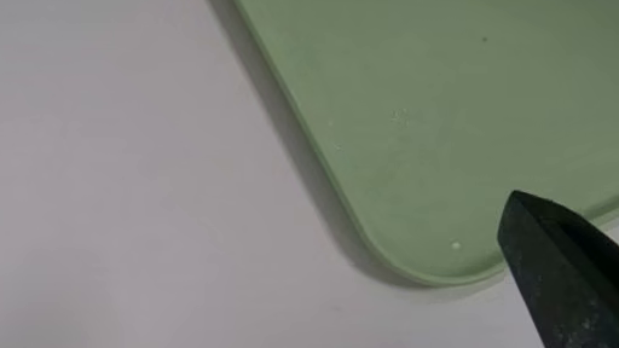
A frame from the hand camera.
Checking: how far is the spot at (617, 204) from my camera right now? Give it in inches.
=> Roughly 12.8 inches from the viewpoint.
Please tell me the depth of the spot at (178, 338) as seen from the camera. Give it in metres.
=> It's roughly 0.283 metres from the lens.
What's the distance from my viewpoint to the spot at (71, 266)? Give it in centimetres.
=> 28.6 centimetres or so.
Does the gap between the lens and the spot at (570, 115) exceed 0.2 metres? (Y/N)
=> Y
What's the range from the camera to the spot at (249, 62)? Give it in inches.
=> Close to 12.8 inches.
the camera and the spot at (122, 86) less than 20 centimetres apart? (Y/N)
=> N
